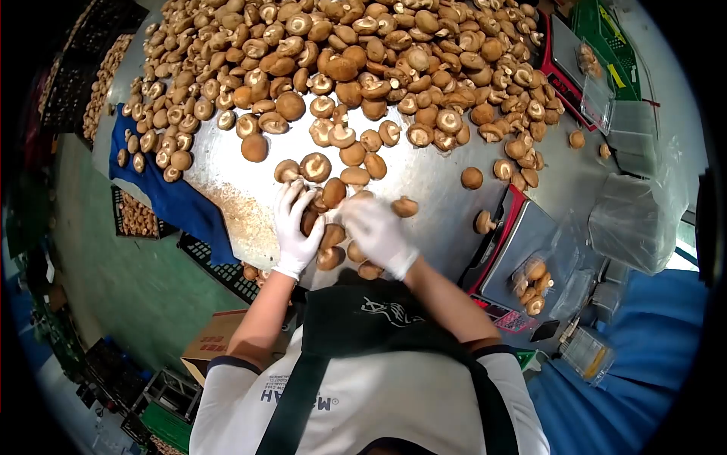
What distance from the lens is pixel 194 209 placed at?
43.4 cm

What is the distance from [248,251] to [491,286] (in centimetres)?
51.9

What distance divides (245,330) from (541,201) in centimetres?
72.9

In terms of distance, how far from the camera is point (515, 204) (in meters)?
0.406

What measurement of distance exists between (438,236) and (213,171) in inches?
20.17

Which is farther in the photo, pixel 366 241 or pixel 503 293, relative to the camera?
pixel 503 293

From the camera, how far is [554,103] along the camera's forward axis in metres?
0.368

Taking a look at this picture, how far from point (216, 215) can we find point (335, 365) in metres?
0.409

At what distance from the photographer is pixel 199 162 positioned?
411 mm

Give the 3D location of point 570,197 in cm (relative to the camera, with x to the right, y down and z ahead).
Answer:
(60.4, -8.9, 45.5)

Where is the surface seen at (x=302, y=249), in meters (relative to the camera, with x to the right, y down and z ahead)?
(-0.097, 0.036, 0.380)

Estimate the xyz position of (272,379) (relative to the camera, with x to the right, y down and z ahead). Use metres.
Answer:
(-0.093, 0.160, 0.196)

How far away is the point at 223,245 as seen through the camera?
46.0 cm

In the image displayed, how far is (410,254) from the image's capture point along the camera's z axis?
365 millimetres

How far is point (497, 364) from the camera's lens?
24.4 centimetres

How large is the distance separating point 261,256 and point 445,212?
0.409 m

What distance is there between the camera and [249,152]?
0.385 meters

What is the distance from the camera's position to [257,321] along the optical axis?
1.144 ft

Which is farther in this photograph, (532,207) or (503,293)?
(503,293)

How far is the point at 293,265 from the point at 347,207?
138mm
